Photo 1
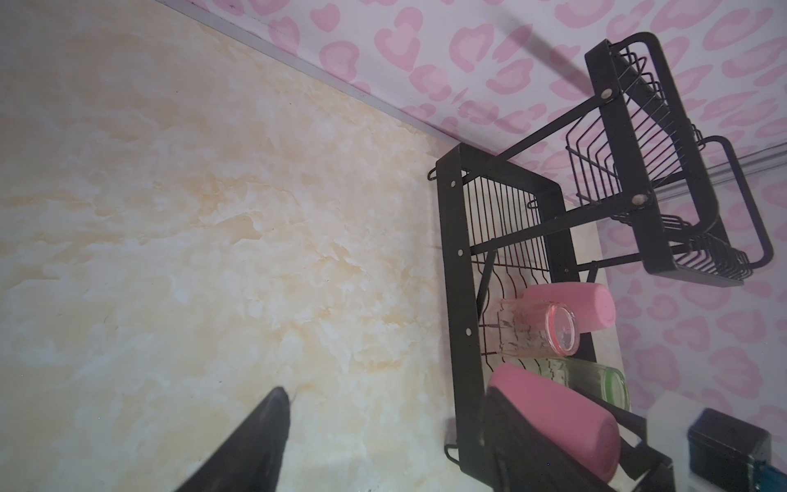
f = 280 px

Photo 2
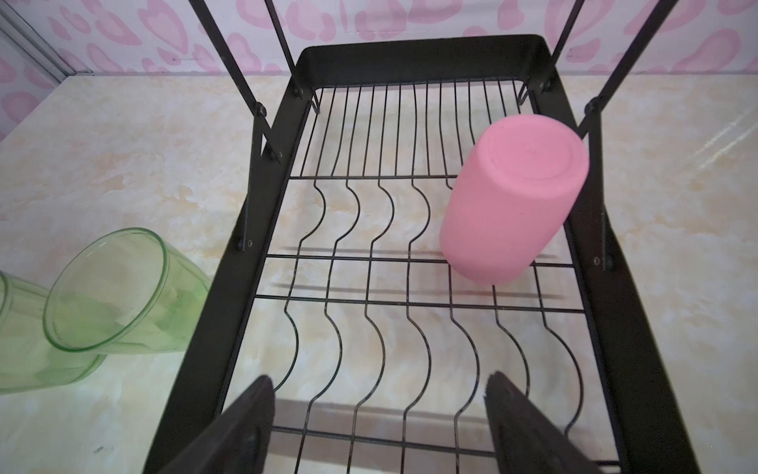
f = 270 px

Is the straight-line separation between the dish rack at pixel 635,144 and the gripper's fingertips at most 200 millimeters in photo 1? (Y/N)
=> N
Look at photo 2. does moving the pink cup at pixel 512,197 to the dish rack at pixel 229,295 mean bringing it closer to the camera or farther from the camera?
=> farther
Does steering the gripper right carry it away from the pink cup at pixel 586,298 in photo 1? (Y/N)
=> N
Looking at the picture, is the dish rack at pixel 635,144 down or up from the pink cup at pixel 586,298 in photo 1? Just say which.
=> up
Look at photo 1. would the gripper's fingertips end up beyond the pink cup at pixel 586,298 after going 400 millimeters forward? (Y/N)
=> Y
